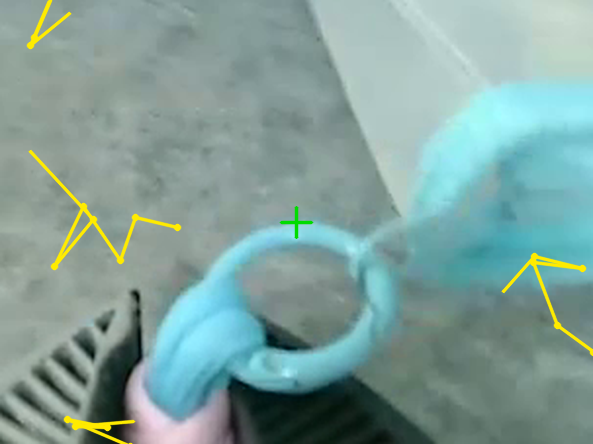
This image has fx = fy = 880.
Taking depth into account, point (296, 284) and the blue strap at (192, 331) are 8.5 centimetres apart.
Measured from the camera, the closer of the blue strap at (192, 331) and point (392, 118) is the blue strap at (192, 331).
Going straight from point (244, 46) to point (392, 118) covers 4.8 centimetres.
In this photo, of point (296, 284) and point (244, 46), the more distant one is point (244, 46).
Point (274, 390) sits 11.0 centimetres from the camera.
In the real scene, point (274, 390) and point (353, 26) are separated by 14.1 centimetres, point to point.
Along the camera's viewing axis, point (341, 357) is 11.2 centimetres out.
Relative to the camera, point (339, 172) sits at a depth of 21.2 centimetres.
